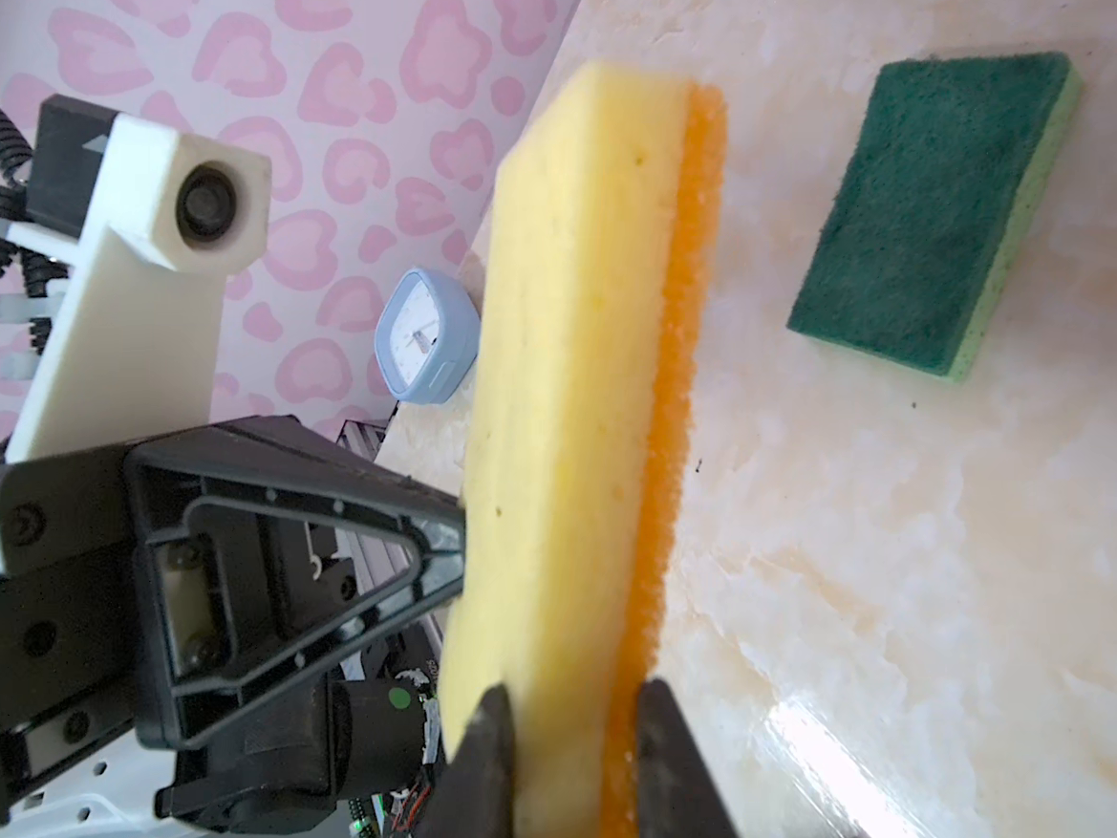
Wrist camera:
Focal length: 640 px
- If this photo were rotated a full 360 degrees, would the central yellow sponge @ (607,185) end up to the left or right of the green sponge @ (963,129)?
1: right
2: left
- 2
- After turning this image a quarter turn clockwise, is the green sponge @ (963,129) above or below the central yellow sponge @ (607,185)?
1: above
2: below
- 2
